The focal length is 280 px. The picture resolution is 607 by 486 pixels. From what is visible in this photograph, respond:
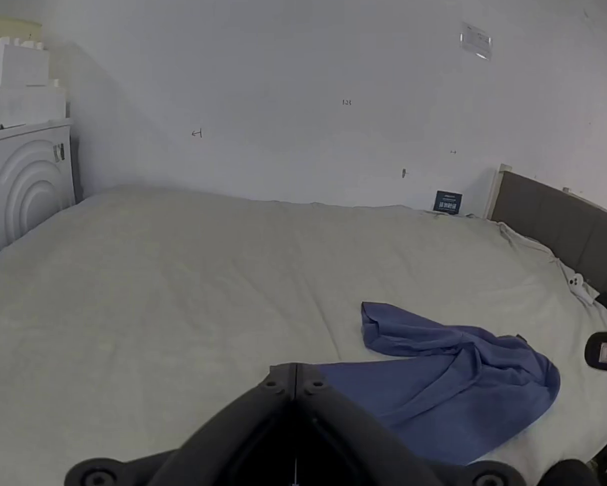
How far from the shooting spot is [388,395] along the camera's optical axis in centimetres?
37.0

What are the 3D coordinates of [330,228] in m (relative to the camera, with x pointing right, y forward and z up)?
(0.090, 0.956, 0.049)

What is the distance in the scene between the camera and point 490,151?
1.328m

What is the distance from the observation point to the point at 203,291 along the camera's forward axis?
54.0 centimetres

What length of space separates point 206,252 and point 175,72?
0.884m

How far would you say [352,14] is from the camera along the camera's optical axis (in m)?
0.987

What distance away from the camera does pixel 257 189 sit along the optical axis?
1271 mm

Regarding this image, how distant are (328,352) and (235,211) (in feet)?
2.255

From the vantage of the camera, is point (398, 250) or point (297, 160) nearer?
point (398, 250)

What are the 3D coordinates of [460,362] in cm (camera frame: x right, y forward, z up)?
(27.7, 42.4, -21.0)

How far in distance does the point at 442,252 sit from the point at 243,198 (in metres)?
0.867

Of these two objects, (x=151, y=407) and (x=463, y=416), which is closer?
(x=151, y=407)

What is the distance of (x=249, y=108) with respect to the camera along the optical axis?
1.122m

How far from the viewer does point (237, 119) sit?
44.66 inches

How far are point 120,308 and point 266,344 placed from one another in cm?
28.2

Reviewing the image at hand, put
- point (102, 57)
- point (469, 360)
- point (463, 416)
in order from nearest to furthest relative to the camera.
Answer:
1. point (463, 416)
2. point (469, 360)
3. point (102, 57)

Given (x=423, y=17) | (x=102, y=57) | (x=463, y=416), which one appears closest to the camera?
(x=463, y=416)

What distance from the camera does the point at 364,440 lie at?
0.201 feet

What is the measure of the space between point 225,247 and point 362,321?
0.399 metres

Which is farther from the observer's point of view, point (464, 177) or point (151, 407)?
point (464, 177)

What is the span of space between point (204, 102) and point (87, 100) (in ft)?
1.997

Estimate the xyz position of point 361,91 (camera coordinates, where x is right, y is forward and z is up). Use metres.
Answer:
(0.264, 1.147, 0.681)

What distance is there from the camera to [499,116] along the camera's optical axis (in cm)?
125.0
